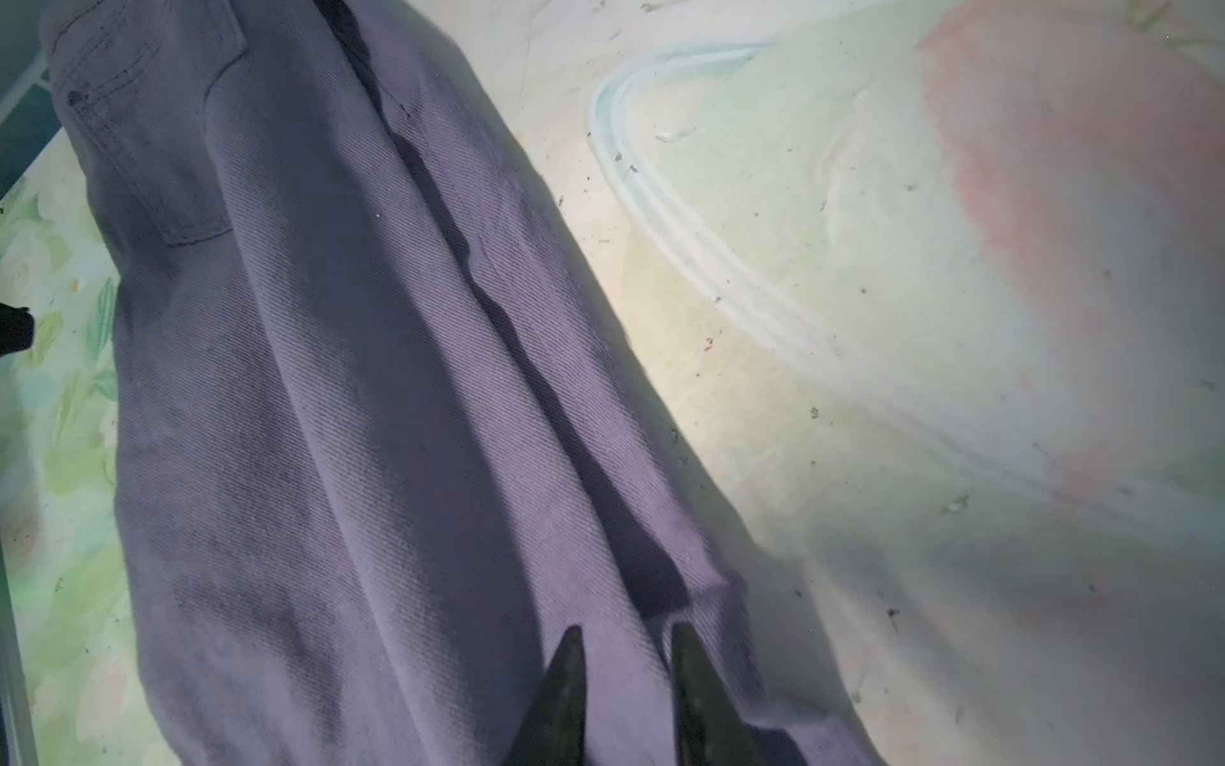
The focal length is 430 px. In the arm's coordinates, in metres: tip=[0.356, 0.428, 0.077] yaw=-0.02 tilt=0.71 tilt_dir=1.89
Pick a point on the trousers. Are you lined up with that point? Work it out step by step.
Trousers: pixel (333, 432)
Where the gripper would land if lowered vertically: (659, 588)
Error right in the image ≈ -0.098 m
Error up in the image ≈ 0.048 m
Image right, in the arm's axes = (cos(yaw), sin(yaw)) = (cos(-0.02), sin(-0.02)) = (1.000, -0.020)
Image up, in the arm's axes = (-sin(yaw), cos(yaw)) = (0.020, 1.000)
Move = error right × image right + error up × image up = -0.098 × (1.000, -0.020) + 0.048 × (0.020, 1.000) = (-0.097, 0.050) m
Goal = tip + move = (0.356, 0.428) + (-0.097, 0.050) = (0.259, 0.478) m
Distance to move = √((-0.097)² + 0.050²) = 0.109 m
Lined up (within 0.02 m)? 0.109 ≥ 0.02, so no
